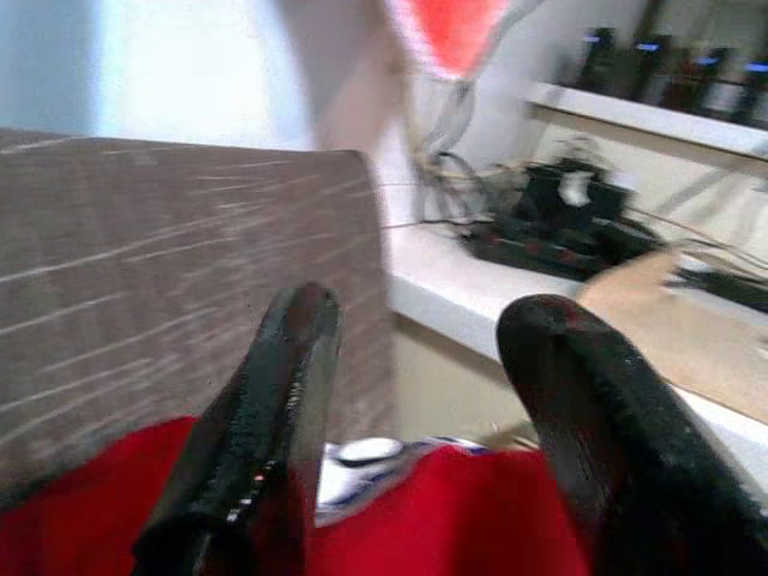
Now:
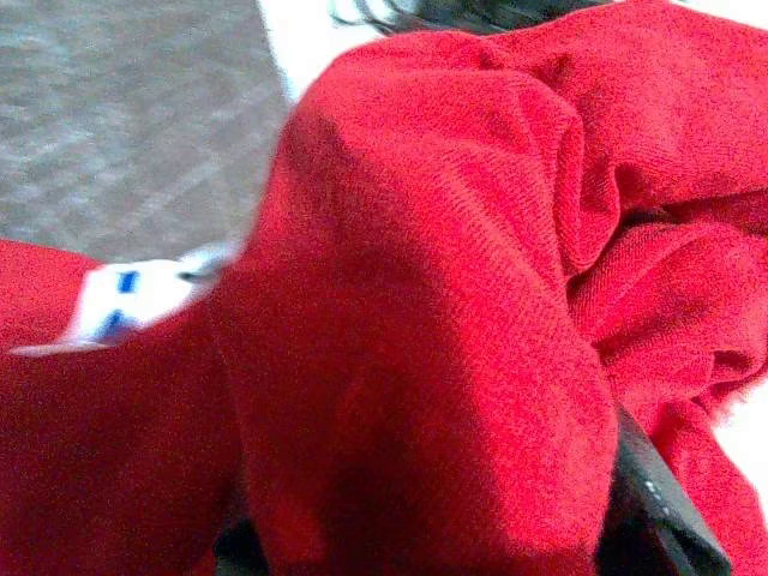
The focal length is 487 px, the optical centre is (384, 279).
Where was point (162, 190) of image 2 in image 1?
hidden
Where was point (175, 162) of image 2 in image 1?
hidden
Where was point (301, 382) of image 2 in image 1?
out of view
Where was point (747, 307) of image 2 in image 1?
out of view
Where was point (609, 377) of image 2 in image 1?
out of view
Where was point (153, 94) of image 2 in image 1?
hidden
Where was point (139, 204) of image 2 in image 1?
hidden
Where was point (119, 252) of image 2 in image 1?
hidden
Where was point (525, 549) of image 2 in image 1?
out of view
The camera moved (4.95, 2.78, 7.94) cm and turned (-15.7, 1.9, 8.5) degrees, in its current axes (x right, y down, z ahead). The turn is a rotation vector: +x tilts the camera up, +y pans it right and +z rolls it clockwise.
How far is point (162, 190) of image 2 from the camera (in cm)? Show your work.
In image 1: hidden, so can't triangulate
Estimated depth ≈ 27.5 cm
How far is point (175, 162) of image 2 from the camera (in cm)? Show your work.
In image 1: hidden, so can't triangulate
Estimated depth ≈ 28.0 cm
